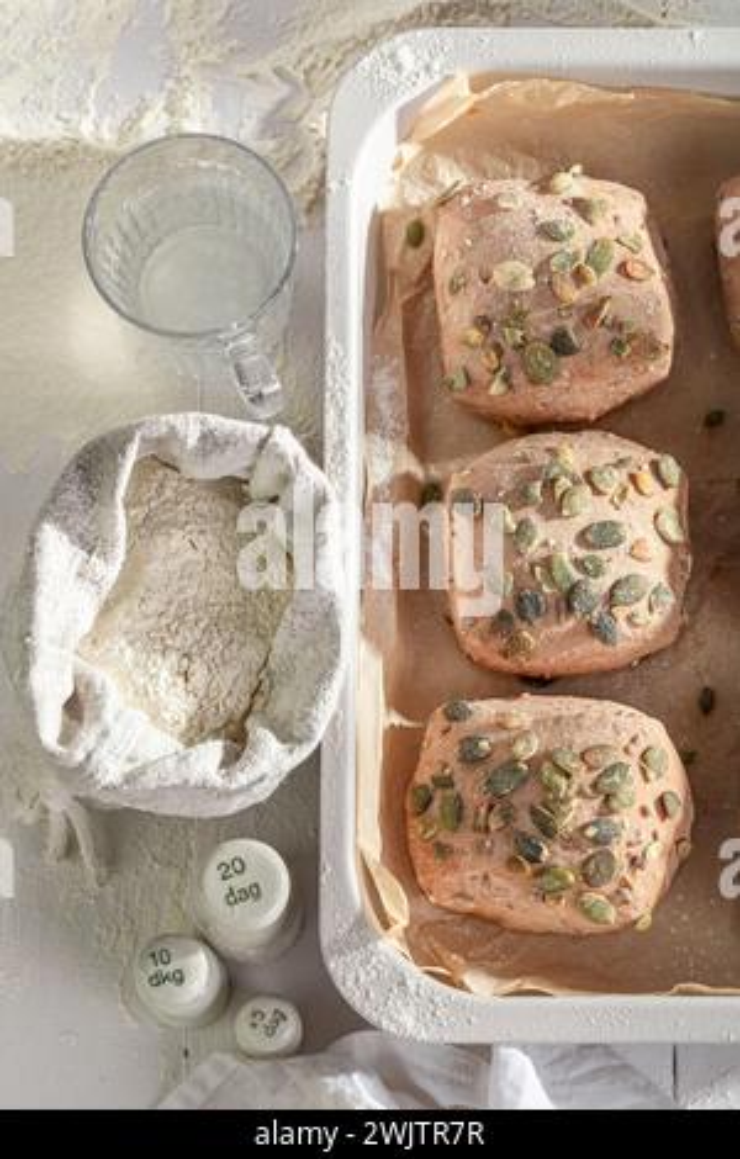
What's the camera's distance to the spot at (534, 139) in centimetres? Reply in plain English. Estimated at 108.3 centimeters.
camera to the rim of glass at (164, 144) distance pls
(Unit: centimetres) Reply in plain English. Somewhere near 107.2 centimeters.
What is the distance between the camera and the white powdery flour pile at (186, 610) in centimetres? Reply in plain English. Roughly 101.4 centimeters.
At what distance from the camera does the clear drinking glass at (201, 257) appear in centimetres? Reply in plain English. Its depth is about 108.8 centimeters.
